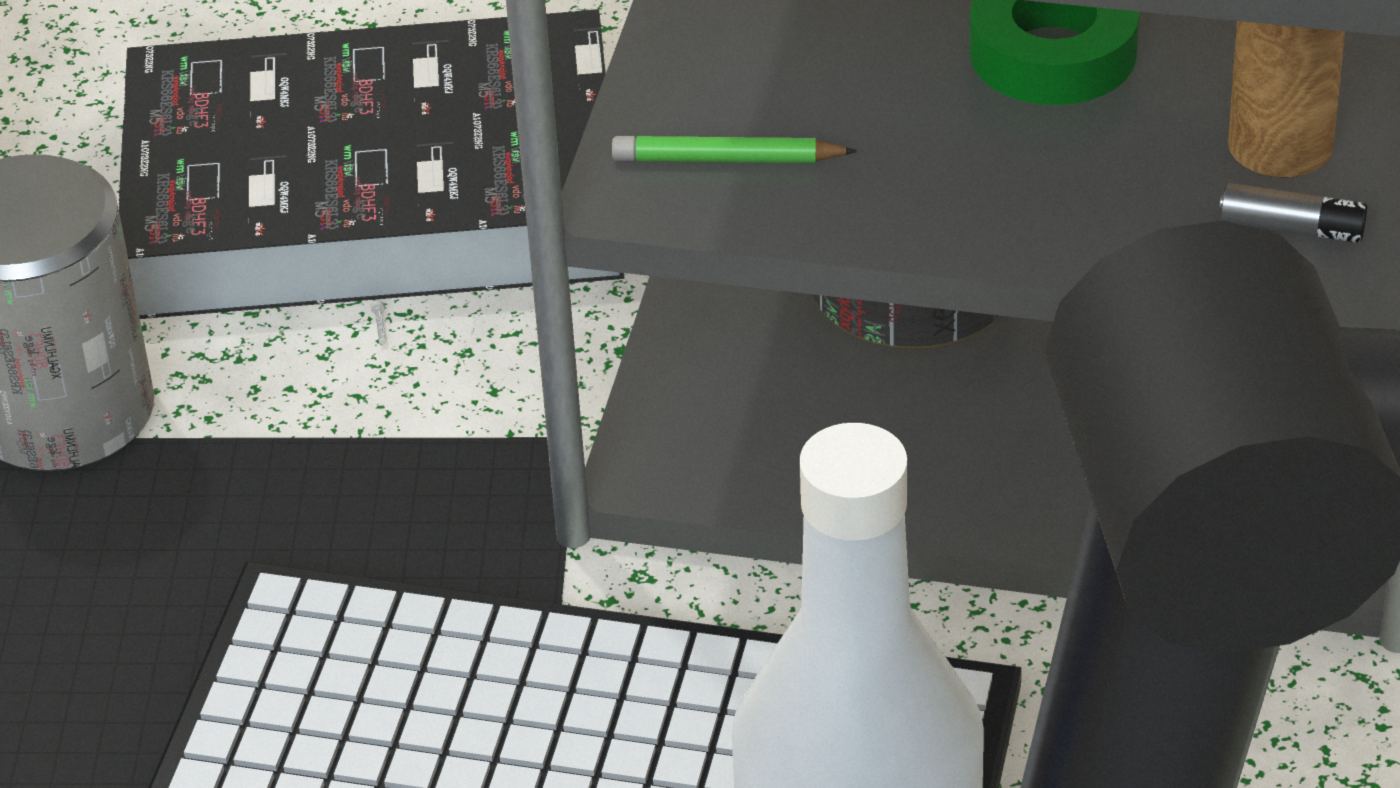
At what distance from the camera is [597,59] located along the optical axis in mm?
1599

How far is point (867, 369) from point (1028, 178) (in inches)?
6.33

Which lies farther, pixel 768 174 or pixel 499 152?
pixel 499 152

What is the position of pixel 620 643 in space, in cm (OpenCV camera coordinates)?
(-3.0, 9.3, 136.9)

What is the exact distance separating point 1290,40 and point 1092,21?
11.6 cm

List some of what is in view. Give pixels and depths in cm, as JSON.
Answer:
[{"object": "pen", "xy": [724, 149], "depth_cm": 134.7}, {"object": "cylinder", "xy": [1284, 97], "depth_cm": 130.8}]

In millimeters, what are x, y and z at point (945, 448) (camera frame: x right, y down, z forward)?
(96, 21, 1440)

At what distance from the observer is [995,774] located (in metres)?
1.320

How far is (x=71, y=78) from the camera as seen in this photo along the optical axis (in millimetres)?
1660

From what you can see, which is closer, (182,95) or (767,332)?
(767,332)

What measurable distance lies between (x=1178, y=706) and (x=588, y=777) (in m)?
0.482

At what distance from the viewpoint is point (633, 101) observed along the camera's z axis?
1.381 metres

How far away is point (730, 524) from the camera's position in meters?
1.415

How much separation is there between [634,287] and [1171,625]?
728 mm

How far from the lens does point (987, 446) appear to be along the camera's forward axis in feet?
4.725

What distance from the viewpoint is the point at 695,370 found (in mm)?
1479

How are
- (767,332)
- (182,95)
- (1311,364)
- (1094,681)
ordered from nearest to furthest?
(1311,364)
(1094,681)
(767,332)
(182,95)

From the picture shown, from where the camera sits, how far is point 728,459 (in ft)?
4.727
